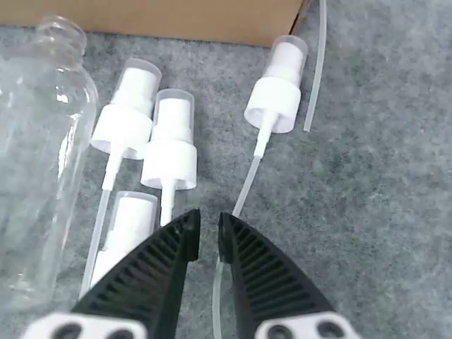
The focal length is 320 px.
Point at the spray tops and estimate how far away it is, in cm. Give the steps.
Location: (170, 150)
Opposite edges: (144, 154), (196, 160)
Size in the image = √((196 - 144)² + (160 - 154)²) = 52 px
Physical size ≈ 2.2 cm
Depth = focal length × physical size / size in the image = 320 × 2.2 / 52 = 13.5 cm
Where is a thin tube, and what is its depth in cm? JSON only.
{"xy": [319, 57], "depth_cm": 16.1}
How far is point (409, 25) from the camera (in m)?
0.17
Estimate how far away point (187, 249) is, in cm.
11.7
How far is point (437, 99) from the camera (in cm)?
15.9
